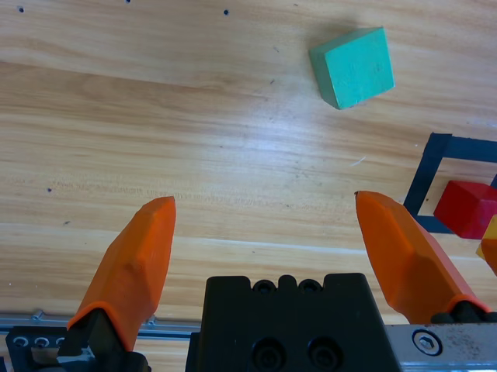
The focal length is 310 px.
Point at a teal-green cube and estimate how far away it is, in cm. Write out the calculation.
Location: (353, 67)
Edges: (316, 82), (390, 55)
Size in pixels = sqrt((390 - 316)**2 + (82 - 55)**2) = 79 px
Physical size ~ 5.3 cm
Distance from the camera = focal length * physical size / size in pixels = 310 * 5.3 / 79 = 20.8 cm
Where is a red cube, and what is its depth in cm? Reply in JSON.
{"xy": [466, 209], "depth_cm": 26.8}
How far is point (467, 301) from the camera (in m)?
0.081
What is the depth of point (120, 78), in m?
0.227
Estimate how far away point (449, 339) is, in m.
0.069
